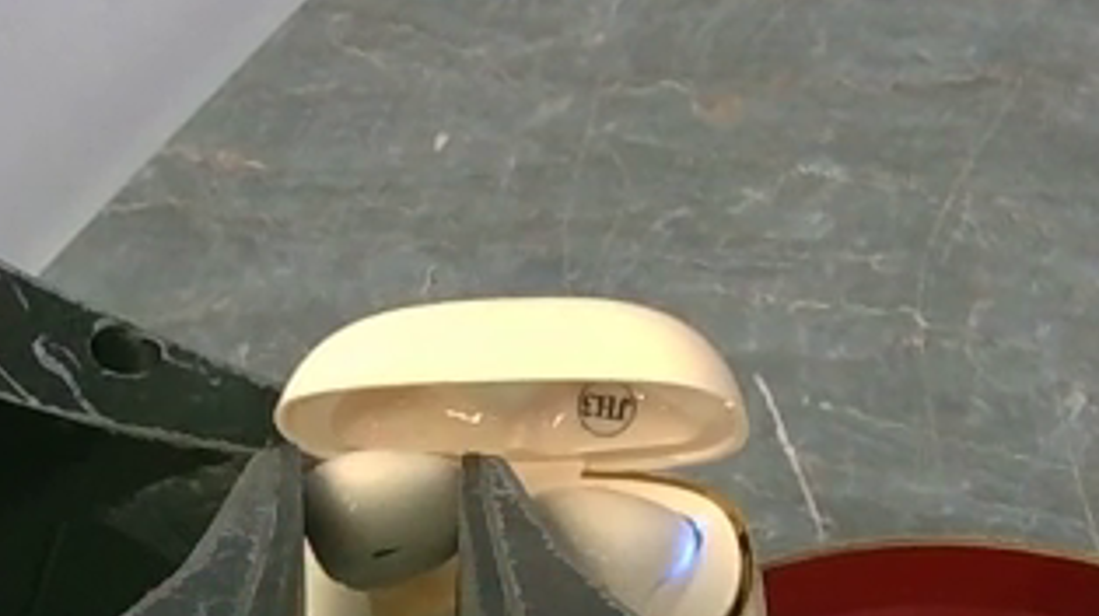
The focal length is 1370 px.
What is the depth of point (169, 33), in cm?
76.8
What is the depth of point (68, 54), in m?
0.728
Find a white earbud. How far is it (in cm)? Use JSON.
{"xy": [379, 505], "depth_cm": 14.8}
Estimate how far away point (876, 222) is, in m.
0.497
